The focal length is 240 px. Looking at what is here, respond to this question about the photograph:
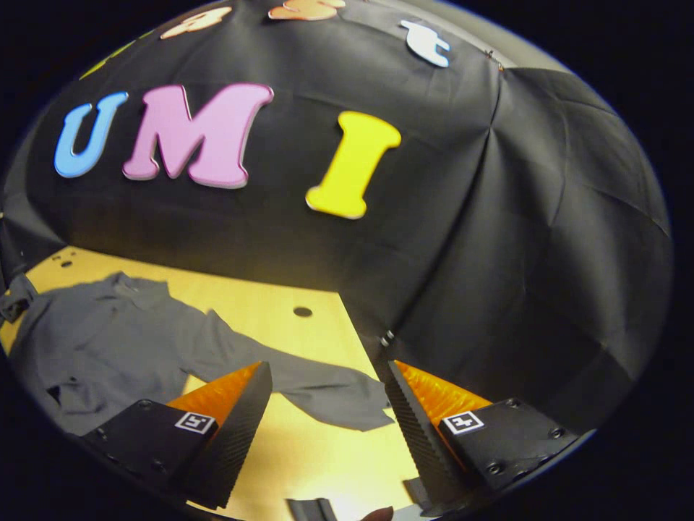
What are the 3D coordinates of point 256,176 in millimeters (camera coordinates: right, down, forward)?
(-211, -231, 493)

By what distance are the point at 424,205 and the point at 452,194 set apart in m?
0.11

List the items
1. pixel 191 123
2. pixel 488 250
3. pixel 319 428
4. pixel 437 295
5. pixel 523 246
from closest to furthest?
pixel 319 428 < pixel 191 123 < pixel 523 246 < pixel 488 250 < pixel 437 295

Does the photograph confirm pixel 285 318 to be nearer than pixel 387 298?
Yes

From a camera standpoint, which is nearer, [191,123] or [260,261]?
[191,123]

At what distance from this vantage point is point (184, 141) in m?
0.38

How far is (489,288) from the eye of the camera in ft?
1.82

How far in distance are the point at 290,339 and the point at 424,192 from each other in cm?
56.7

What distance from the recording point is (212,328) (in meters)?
0.42

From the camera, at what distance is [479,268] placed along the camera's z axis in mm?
588

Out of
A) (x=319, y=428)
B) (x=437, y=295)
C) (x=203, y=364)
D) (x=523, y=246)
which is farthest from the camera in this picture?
(x=437, y=295)

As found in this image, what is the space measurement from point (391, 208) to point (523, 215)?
39.5cm

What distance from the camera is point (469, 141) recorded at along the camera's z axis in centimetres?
56.1

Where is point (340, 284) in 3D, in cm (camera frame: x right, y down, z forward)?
(-2.2, 9.0, 75.5)

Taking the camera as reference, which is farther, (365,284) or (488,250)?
(365,284)

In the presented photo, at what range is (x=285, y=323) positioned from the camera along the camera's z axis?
20.77 inches

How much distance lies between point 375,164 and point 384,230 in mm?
217

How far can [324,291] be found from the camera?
2.490ft

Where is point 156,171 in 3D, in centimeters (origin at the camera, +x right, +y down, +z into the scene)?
(-46.6, -26.1, 39.0)

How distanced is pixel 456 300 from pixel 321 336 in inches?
15.94

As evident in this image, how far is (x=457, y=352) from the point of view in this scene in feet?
1.90

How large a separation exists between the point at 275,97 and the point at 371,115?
0.24 metres

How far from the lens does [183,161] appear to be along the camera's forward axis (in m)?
0.41
